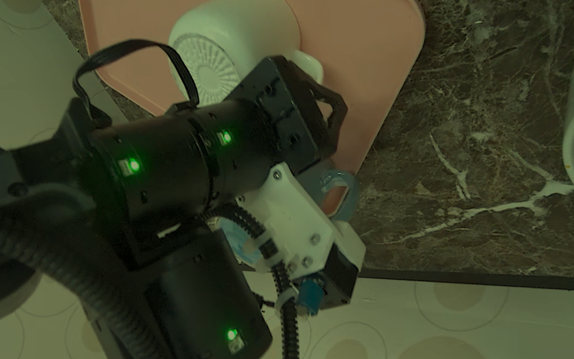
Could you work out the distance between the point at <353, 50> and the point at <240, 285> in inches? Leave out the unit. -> 8.9
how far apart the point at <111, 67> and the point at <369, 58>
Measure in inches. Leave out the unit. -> 14.4
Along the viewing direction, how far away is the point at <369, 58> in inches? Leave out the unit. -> 13.1
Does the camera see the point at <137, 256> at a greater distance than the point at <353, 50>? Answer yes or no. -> no
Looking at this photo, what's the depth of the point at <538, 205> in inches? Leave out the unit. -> 13.7
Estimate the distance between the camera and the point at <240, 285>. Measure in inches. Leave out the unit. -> 7.2
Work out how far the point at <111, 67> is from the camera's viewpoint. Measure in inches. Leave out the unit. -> 20.5
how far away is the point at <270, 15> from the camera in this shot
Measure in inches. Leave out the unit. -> 12.6
